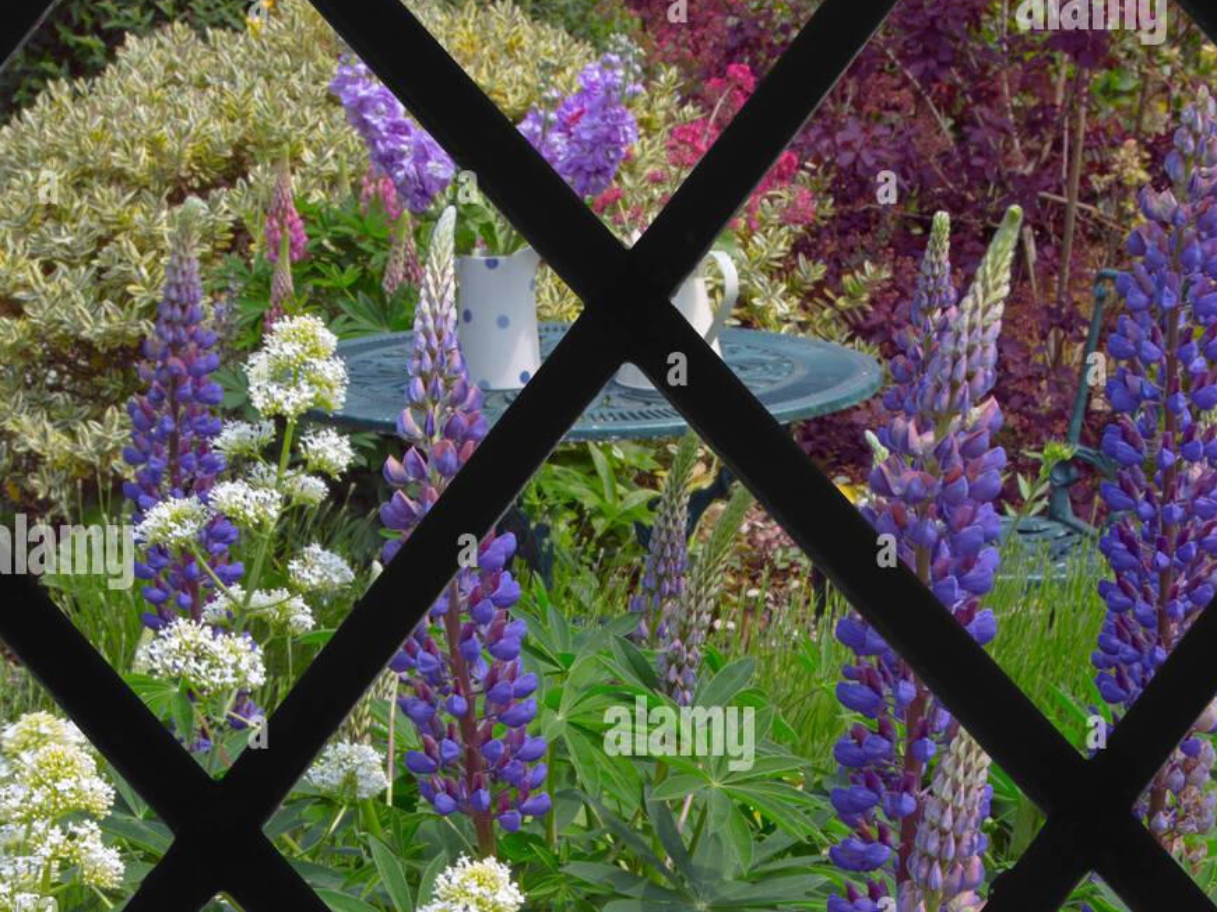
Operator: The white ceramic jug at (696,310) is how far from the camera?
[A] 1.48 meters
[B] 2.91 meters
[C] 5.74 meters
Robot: [B] 2.91 meters
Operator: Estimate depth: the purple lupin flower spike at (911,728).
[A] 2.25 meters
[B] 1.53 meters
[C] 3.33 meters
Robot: [B] 1.53 meters
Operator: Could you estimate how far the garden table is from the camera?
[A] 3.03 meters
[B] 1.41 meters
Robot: [A] 3.03 meters
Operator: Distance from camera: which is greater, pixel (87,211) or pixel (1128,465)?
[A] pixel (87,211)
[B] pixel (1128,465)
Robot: [A] pixel (87,211)
